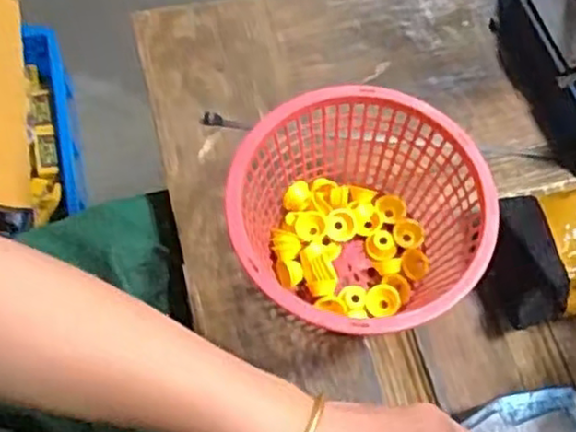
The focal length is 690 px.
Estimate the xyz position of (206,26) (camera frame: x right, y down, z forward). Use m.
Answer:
(-0.071, -0.170, 0.624)

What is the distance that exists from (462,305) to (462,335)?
0.023m

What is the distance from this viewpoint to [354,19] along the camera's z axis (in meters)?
0.631

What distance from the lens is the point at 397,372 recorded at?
50.9 centimetres

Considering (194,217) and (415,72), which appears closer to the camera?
(194,217)

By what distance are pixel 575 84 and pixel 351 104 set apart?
8.62 inches

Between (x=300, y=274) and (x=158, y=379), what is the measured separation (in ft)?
0.618

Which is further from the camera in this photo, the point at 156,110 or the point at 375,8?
the point at 375,8

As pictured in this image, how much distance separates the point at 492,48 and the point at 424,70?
72mm

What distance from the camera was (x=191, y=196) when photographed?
1.812 feet

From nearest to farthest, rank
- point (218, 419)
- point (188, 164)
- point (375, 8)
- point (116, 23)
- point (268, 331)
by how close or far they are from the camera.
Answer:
point (218, 419) < point (268, 331) < point (188, 164) < point (375, 8) < point (116, 23)

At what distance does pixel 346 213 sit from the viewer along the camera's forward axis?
0.520m

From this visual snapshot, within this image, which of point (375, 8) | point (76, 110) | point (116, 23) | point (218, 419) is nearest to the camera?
point (218, 419)

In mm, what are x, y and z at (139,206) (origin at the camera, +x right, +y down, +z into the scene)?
(-118, -8, 572)

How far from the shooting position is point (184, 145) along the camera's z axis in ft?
1.863

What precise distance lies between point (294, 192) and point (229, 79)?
0.451 feet

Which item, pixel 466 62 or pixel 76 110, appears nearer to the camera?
pixel 466 62

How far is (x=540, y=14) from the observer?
600 mm

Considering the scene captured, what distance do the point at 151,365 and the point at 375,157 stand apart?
254 mm

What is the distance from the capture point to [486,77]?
1.993ft

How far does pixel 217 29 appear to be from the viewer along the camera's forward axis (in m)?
0.622

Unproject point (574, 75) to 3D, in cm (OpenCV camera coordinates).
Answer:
(24.6, -12.0, 56.6)

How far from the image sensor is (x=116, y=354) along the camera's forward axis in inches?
13.16
